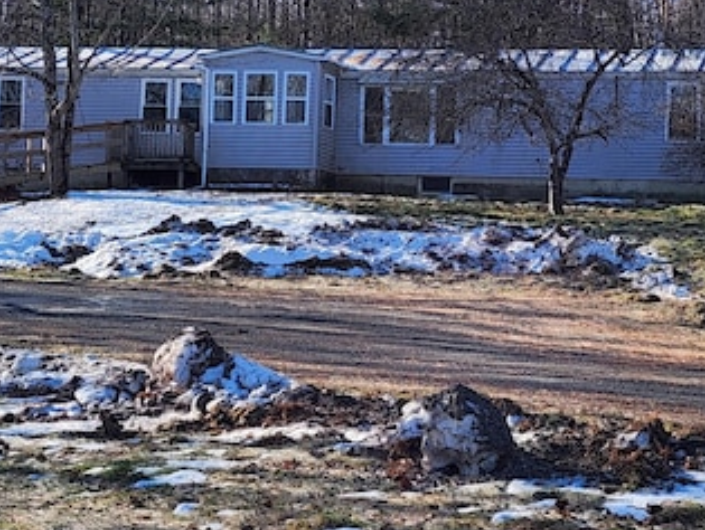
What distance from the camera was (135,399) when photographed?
297 inches

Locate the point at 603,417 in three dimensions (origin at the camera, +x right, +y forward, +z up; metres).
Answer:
(1.49, 6.86, -0.90)

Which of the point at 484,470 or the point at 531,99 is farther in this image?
the point at 531,99

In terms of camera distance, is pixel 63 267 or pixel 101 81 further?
pixel 101 81

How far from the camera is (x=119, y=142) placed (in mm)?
25808

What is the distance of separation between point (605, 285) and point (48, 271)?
766 cm

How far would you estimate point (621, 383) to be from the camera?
8.13 meters

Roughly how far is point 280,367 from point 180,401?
1311 mm

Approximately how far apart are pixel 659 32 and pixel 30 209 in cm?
1679

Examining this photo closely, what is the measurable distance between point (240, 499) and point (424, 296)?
8717mm

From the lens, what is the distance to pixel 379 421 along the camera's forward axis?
6.79m

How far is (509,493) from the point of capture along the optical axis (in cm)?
535

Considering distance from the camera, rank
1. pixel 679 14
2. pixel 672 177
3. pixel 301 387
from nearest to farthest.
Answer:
pixel 301 387
pixel 672 177
pixel 679 14

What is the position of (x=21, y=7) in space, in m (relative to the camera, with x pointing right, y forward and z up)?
(-7.45, 25.38, 5.79)

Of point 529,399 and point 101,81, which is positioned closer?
point 529,399

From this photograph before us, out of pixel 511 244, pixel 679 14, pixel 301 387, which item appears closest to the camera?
pixel 301 387

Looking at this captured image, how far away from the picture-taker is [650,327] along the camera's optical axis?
11.5 m

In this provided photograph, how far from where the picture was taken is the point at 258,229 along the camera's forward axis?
58.1 feet

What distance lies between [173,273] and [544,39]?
24.3ft

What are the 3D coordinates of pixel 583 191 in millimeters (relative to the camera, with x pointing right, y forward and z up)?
(4903, 24273, 1577)

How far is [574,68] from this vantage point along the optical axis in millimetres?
23374

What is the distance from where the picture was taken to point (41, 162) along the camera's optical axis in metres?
24.8

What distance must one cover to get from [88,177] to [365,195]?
6.33 m
